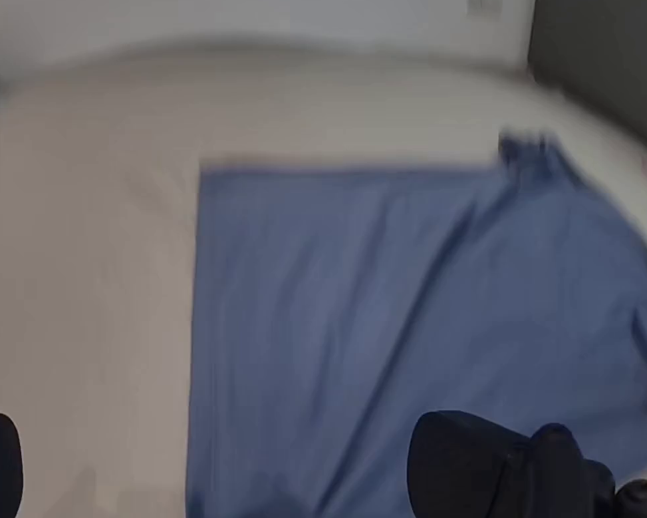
The depth at the surface at (x=524, y=367) is 33.4 centimeters.
The actual distance between the surface at (x=92, y=119) and the surface at (x=499, y=71) is close to 155.9 centimeters.
From where the picture was taken, the surface at (x=236, y=345) is about 31.2 centimeters away.
The camera's distance to the surface at (x=499, y=71) comes out to 142.2 centimeters.
In camera coordinates, the surface at (x=167, y=457) has a depth of 22.8 centimeters.
Between the surface at (x=487, y=72) and the surface at (x=88, y=18), the one closer to the camera is the surface at (x=88, y=18).
